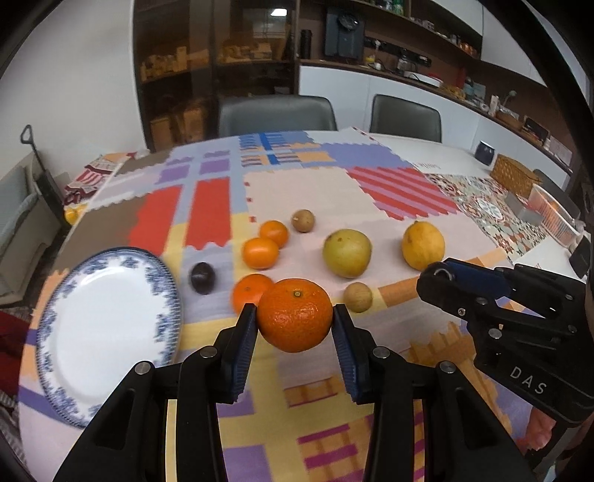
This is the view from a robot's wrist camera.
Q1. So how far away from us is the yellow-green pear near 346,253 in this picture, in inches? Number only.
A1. 8.1

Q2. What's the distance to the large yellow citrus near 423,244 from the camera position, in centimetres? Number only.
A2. 21.6

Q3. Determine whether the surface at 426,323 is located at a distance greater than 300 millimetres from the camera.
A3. no

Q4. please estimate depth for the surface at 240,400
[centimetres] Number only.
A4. 14.5

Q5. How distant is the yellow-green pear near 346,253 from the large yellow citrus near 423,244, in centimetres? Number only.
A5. 9.2

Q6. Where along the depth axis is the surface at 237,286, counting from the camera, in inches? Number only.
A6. 7.3

